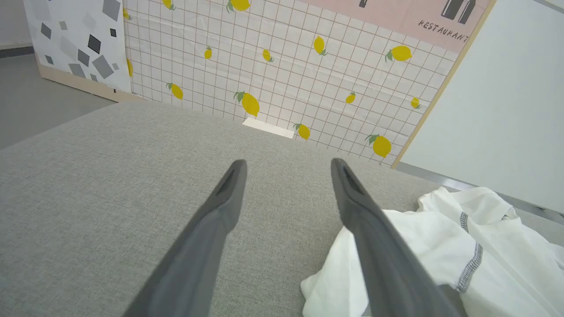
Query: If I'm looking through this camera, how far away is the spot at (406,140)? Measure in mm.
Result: It's 876 millimeters away.
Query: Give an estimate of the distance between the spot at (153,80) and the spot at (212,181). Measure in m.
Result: Estimated: 0.908 meters.
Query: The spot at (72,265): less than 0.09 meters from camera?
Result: No.
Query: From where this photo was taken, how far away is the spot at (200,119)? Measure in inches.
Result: It's about 16.2 inches away.
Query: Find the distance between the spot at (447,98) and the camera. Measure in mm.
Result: About 932 millimeters.
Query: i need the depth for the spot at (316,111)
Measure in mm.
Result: Around 891 millimeters.
